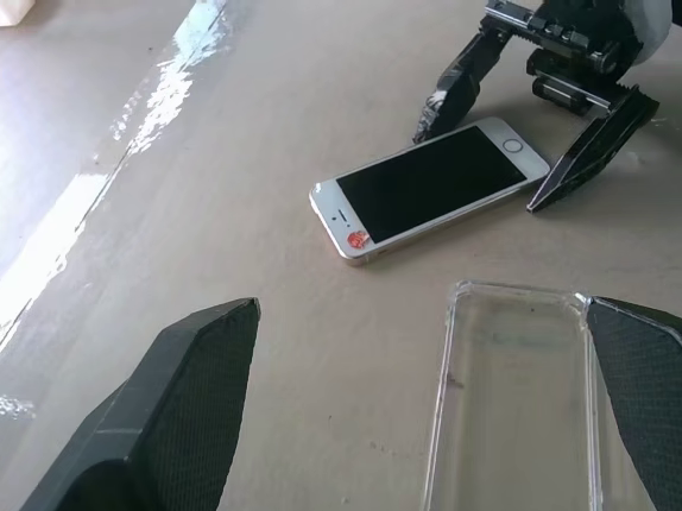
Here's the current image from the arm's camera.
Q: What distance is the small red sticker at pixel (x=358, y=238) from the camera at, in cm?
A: The small red sticker at pixel (x=358, y=238) sits about 23.5 cm away.
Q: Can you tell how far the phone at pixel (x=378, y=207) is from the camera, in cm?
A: Estimated at 24.4 cm.
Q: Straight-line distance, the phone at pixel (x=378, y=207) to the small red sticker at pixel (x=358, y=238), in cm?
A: approx 2.2 cm
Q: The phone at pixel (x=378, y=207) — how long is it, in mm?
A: Looks like 121 mm.
